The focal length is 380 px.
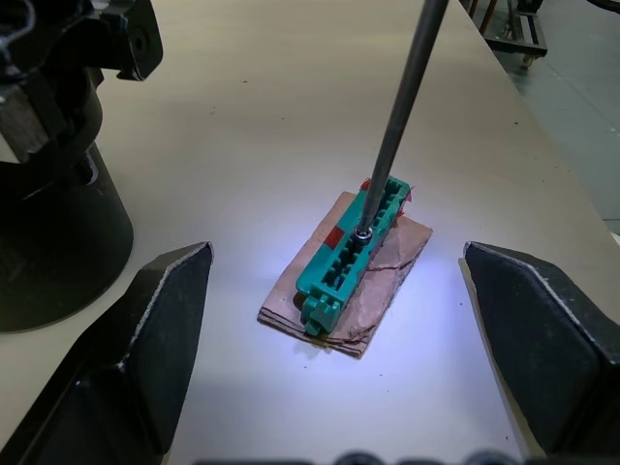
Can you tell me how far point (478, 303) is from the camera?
0.335 feet

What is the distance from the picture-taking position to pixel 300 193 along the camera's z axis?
0.13m

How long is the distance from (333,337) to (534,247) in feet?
0.23

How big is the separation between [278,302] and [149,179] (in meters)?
0.07

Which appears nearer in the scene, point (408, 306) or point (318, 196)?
point (408, 306)

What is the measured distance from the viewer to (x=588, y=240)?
11.7 centimetres

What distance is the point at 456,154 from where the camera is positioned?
0.471ft

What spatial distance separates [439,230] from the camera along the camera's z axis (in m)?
0.12

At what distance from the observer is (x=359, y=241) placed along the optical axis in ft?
0.29

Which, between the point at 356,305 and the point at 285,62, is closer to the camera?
the point at 356,305

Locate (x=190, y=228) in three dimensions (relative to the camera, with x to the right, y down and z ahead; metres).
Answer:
(-0.035, 0.000, 0.116)

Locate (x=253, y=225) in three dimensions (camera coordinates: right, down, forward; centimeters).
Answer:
(-1.7, -0.1, 11.8)

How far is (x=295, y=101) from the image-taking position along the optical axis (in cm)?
16.4

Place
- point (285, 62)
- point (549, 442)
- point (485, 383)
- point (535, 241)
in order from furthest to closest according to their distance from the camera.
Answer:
point (285, 62), point (535, 241), point (485, 383), point (549, 442)

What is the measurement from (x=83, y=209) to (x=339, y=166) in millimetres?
82

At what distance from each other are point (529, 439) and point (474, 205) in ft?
0.23

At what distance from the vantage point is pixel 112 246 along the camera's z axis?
0.10 m

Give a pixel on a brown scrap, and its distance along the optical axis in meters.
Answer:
[387,265], 0.105 meters

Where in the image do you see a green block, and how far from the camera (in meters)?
(352, 254), 0.091 meters
